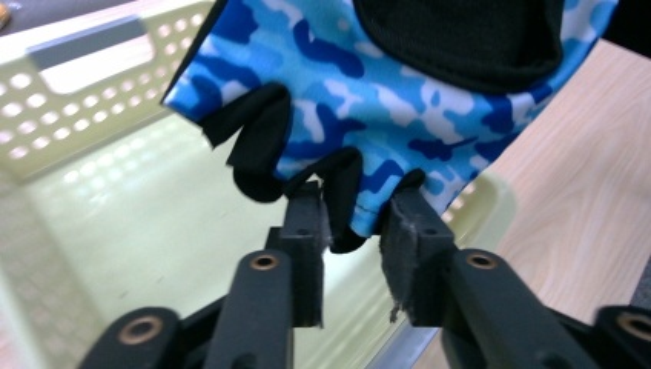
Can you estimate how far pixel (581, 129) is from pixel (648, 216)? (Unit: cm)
10.6cm
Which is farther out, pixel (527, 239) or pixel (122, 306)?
Pixel (527, 239)
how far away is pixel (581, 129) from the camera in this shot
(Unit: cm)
35.0cm
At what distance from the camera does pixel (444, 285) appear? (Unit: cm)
7.7cm
